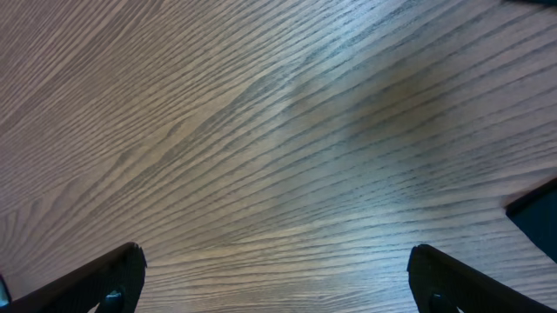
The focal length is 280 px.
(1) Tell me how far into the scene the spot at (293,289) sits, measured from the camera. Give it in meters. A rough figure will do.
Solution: About 0.26 m
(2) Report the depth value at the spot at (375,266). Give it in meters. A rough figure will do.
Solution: About 0.22 m
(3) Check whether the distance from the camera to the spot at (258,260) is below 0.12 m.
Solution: Nope
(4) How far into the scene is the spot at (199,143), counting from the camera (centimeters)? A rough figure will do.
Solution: About 24 cm
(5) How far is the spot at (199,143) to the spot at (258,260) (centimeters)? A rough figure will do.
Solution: About 12 cm
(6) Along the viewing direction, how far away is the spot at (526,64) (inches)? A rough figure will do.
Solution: About 6 in
